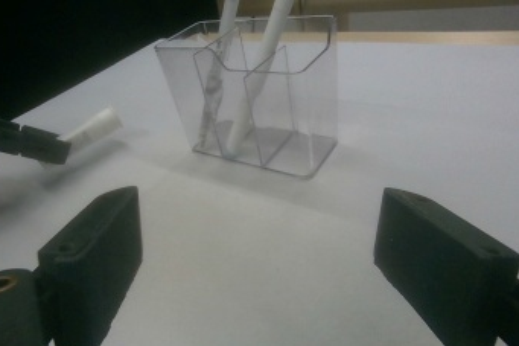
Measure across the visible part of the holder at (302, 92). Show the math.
True span ≈ 13.5 cm
Edge pixels: (169, 89), (337, 89)
Apparent span = 337 - 169 = 168 px
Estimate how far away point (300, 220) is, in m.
0.228
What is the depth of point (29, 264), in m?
0.253
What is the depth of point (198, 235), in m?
0.238
